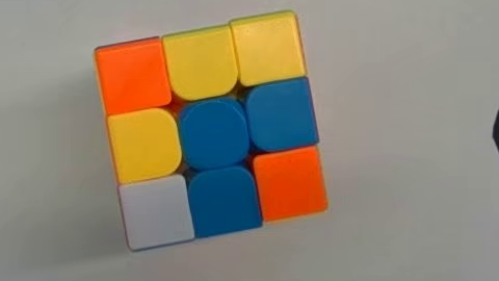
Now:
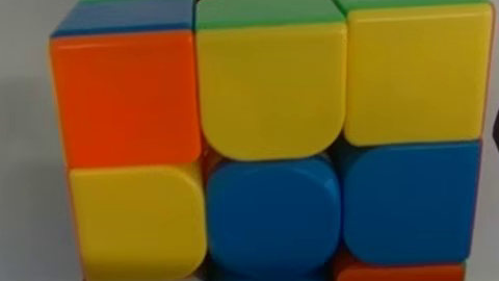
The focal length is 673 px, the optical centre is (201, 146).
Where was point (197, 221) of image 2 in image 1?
[175, 138]
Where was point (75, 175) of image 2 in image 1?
[111, 119]
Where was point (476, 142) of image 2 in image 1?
[304, 77]
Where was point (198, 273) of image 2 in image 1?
[178, 170]
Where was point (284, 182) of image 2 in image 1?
[215, 110]
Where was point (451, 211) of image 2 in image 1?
[302, 115]
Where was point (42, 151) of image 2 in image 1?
[75, 190]
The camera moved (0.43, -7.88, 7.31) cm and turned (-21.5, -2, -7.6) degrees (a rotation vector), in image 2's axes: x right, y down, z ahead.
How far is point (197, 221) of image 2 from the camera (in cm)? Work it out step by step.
Same point in image 1: (175, 138)
Lens distortion: small
Corrected for the turn = (175, 138) rotated by (21.5, 2, 7.6) degrees = (217, -130)
Parallax in y = -130 - 221 = -351 px
Pixels from centre = -130 - 146 = -276 px
Depth = (focal length · move down - pixels from centre · move ahead) / parallax = (673 · (-7.88) - (-276) · 7.31) / (-351) = (-5303.24 - (-2017.56)) / (-351) = -3285.68 / (-351) = 9.4 cm
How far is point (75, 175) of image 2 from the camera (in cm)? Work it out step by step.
Same point in image 1: (111, 119)
Lens distortion: small
Corrected for the turn = (111, 119) rotated by (21.5, 2, 7.6) degrees = (150, -161)
Parallax in y = -161 - 175 = -336 px
Pixels from centre = -161 - 146 = -307 px
Depth = (focal length · move down - pixels from centre · move ahead) / parallax = (673 · (-7.88) - (-307) · 7.31) / (-336) = (-5303.24 - (-2244.17)) / (-336) = -3059.07 / (-336) = 9.1 cm
